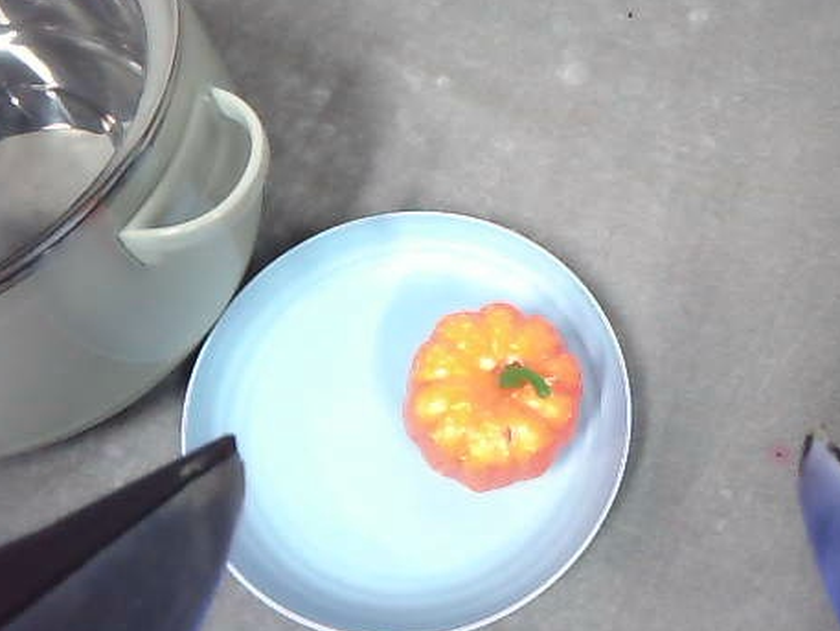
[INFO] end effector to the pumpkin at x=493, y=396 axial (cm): 19.4
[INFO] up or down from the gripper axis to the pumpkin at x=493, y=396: down
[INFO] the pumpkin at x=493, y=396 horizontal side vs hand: left
